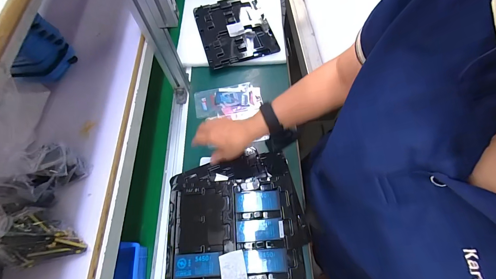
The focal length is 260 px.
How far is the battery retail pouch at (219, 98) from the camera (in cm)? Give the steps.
Opposite edges: (194, 107), (249, 96)
True size ≈ 16.0 cm
Size in pixels = √((249 − 194)² + (107 − 96)²) = 56 px
Depth = focal length × true size ÷ size in pixels = 260 × 16.0 ÷ 56 = 74.3 cm
